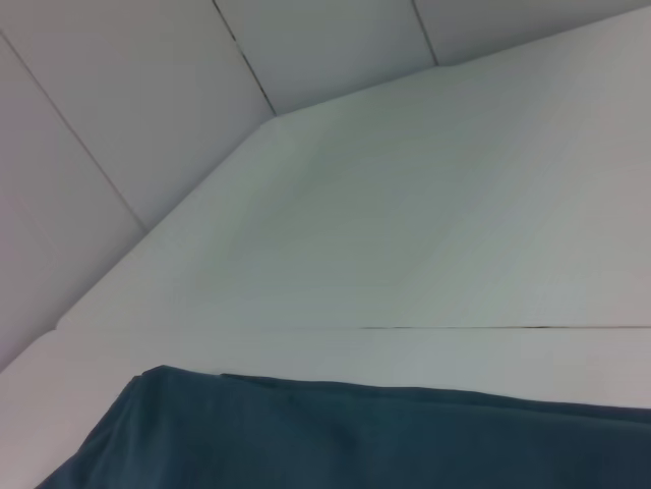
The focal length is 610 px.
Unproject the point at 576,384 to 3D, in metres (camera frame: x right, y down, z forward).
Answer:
(0.143, 0.081, 0.363)

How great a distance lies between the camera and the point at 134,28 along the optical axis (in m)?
1.008

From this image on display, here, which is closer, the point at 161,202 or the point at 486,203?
the point at 486,203

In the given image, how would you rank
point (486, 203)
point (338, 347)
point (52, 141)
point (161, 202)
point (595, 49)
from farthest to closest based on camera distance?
point (161, 202)
point (52, 141)
point (595, 49)
point (486, 203)
point (338, 347)

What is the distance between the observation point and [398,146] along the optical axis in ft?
2.588

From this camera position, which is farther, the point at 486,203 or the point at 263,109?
the point at 263,109

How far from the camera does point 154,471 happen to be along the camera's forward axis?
482 millimetres

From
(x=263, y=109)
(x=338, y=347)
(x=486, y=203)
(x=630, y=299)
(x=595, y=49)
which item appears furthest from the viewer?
(x=263, y=109)

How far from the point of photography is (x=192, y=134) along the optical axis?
109.4 cm

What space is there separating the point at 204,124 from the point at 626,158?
77.1cm

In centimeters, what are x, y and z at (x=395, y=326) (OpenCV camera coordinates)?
(5.1, 6.4, 48.8)

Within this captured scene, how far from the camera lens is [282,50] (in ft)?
3.666

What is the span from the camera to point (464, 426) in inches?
14.75

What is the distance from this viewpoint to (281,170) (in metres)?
0.933

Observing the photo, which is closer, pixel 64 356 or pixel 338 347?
pixel 338 347

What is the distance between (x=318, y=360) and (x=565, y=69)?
47.4cm

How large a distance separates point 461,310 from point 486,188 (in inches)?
6.79

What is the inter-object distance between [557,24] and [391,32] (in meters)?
0.253

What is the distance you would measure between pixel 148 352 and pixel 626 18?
2.280 ft

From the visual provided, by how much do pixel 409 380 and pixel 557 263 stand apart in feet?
0.464

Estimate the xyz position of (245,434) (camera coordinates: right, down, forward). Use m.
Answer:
(-0.065, 0.142, 0.468)

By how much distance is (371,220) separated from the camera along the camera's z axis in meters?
0.655

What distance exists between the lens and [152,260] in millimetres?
889
